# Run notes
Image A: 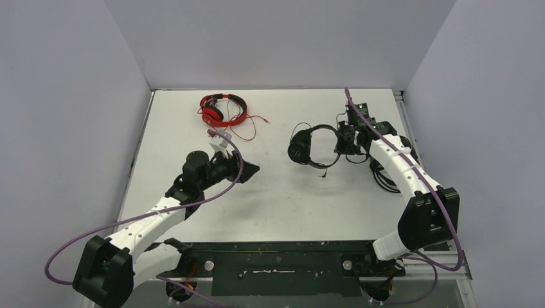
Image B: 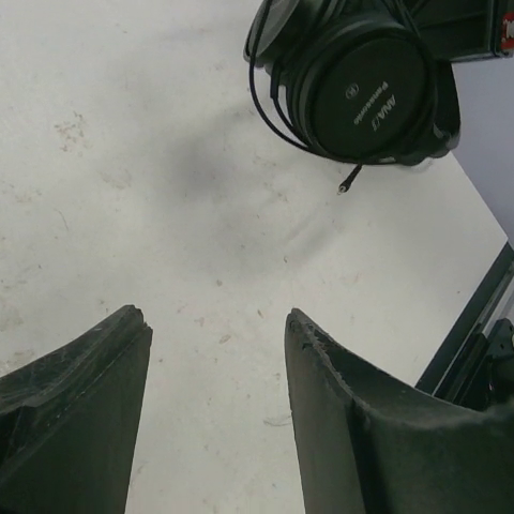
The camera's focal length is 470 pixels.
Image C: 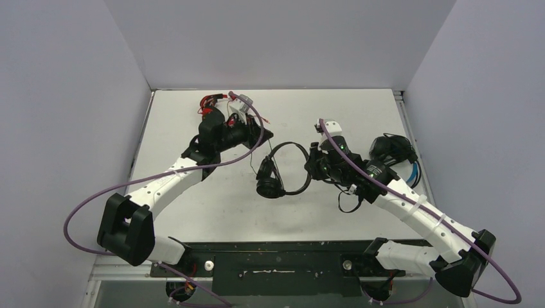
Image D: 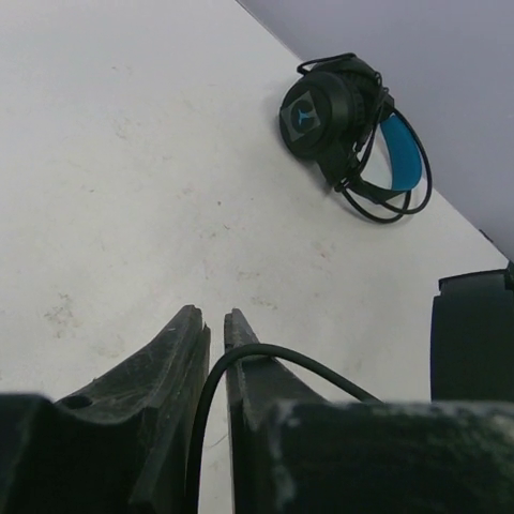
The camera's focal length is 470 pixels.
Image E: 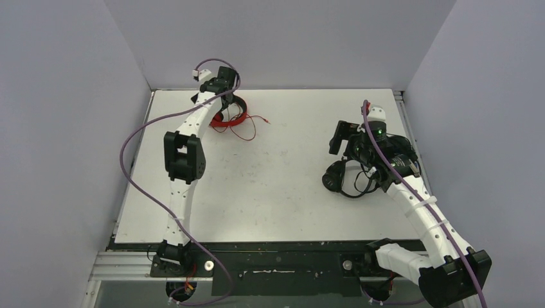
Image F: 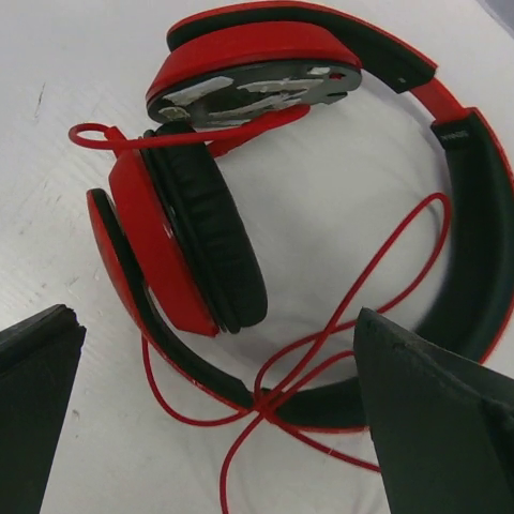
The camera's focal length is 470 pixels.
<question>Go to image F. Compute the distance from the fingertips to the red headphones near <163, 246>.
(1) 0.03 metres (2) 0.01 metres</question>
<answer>1</answer>
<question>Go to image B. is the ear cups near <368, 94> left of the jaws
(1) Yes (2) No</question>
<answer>2</answer>
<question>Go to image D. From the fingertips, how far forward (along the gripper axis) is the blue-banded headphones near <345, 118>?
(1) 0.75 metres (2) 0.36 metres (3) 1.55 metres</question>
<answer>2</answer>
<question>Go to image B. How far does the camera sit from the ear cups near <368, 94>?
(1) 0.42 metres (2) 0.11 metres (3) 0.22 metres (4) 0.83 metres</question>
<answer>3</answer>
